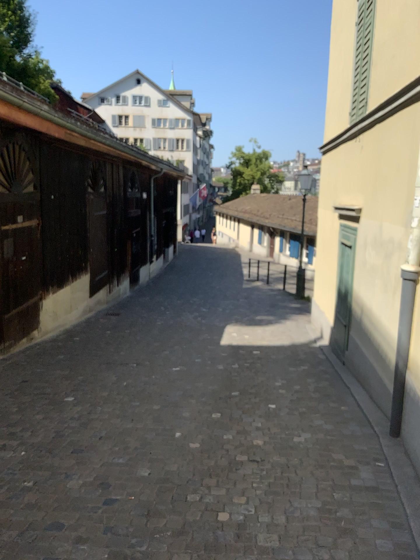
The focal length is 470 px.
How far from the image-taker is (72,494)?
2.93m

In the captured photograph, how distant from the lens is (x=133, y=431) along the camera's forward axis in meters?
4.04

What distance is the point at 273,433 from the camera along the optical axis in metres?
3.98

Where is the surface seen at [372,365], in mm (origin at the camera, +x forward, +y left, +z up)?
(4645, -1587, -857)

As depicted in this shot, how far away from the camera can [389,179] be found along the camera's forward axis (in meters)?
4.47

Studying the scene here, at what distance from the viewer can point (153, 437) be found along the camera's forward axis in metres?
3.90

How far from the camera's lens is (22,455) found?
3543 millimetres

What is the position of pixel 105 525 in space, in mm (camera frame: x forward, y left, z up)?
(2600, 584, -1361)

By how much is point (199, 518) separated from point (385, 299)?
8.58 ft

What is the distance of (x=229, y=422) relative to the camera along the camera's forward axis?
4.26 meters

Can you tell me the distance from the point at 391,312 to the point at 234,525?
234 cm

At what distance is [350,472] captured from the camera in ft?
10.6

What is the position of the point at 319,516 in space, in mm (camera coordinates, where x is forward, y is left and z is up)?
(2689, -619, -1357)

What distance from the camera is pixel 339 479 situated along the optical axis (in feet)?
10.3

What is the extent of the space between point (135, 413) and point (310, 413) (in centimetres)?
166
